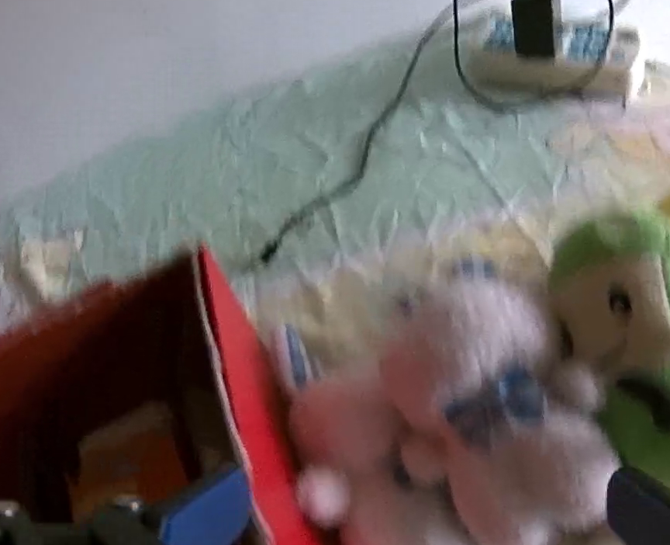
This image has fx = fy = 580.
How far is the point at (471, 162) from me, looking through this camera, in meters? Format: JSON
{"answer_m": 0.449}
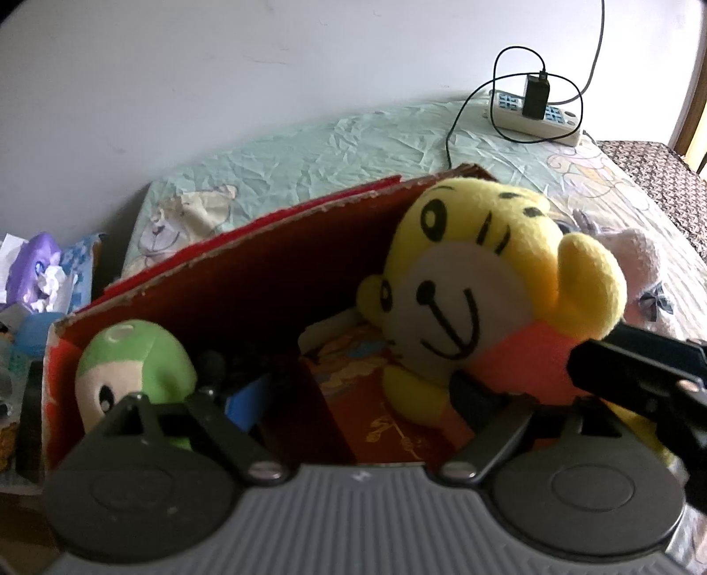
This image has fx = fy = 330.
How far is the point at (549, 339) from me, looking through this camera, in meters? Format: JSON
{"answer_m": 0.113}
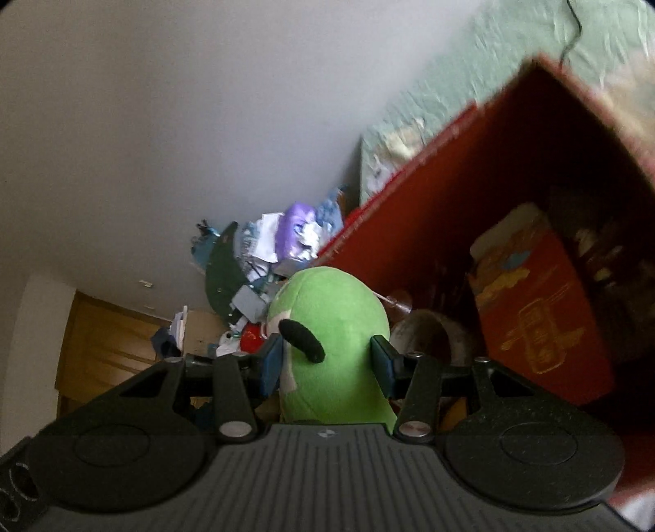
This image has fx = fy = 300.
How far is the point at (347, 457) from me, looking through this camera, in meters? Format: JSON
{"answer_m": 0.050}
